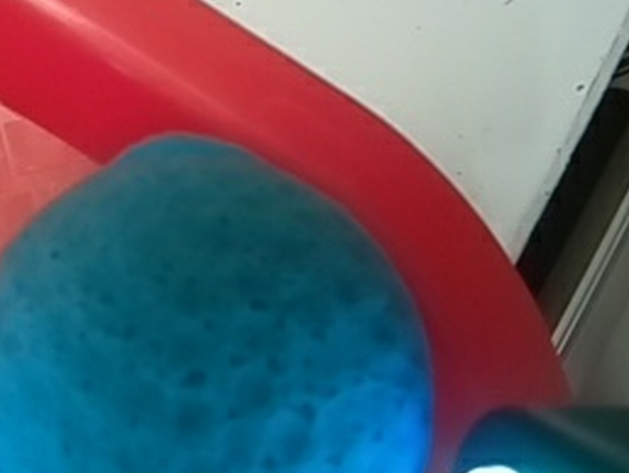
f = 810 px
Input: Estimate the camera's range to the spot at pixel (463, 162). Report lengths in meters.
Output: Looks like 0.114 meters.
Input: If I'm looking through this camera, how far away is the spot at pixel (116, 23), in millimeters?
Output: 77 millimeters or so.
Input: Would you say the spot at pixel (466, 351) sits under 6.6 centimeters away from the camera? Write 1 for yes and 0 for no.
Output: 0
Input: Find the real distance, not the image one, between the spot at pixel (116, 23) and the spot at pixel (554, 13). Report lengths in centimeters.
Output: About 6.8 centimeters apart.
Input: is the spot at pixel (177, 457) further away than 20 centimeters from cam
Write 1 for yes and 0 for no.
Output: 0
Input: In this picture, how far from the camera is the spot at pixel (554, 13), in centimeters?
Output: Approximately 12.0 centimeters.
